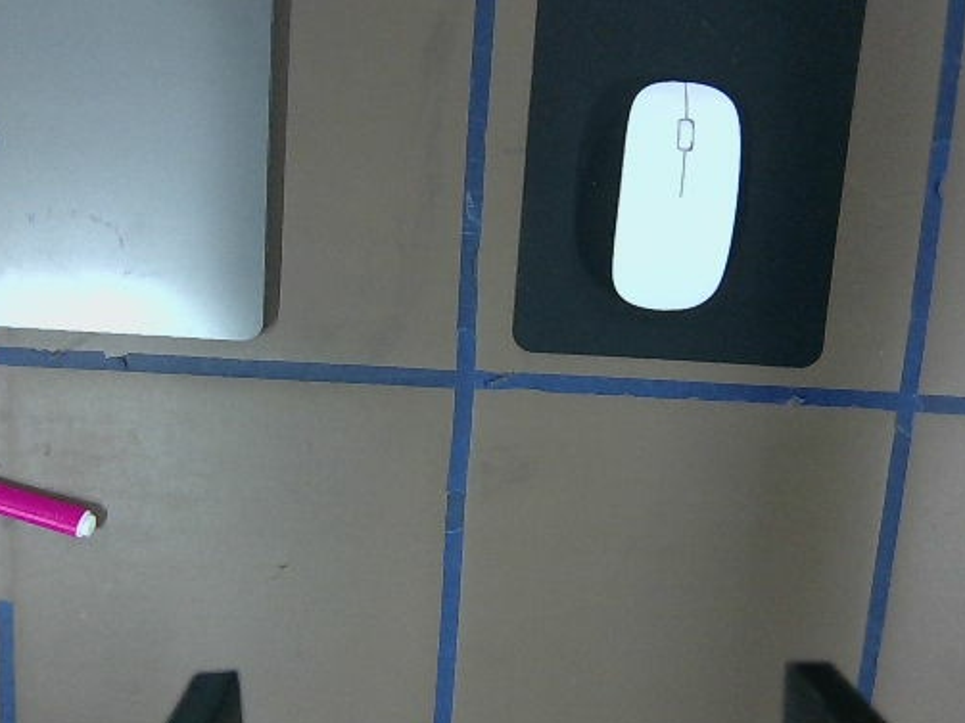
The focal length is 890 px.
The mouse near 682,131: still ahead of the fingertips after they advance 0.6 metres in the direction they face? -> No
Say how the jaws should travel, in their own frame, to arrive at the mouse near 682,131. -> Right 0.105 metres, up 0.141 metres, forward 0.293 metres
